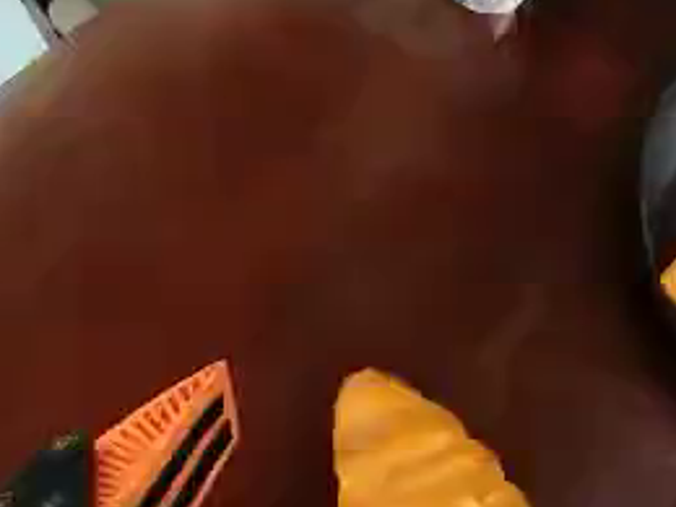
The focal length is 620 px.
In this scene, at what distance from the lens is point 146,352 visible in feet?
0.853

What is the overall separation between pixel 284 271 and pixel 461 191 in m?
0.089

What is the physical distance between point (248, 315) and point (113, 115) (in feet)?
0.341

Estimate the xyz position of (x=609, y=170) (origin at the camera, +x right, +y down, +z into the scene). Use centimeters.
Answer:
(13.9, -4.3, 29.9)

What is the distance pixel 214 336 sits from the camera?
0.864 feet

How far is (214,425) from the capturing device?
184mm

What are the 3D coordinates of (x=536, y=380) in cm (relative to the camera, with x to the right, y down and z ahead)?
(8.7, 5.7, 26.5)

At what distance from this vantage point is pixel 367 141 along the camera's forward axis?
293mm

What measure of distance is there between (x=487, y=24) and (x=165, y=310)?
211 mm

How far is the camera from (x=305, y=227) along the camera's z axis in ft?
0.913

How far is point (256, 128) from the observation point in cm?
29.0

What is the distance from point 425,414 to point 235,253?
10.4 centimetres

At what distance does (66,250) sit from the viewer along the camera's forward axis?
0.269m

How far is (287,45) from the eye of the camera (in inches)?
11.94

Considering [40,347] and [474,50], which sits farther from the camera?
[474,50]

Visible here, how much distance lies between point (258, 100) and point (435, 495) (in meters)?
0.186

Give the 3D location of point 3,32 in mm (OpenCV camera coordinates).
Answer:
(-533, -364, 1132)

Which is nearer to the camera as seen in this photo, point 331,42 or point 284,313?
point 284,313

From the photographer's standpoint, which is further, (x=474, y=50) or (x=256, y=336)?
(x=474, y=50)

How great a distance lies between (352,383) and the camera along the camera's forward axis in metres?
0.241

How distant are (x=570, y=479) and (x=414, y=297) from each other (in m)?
0.102
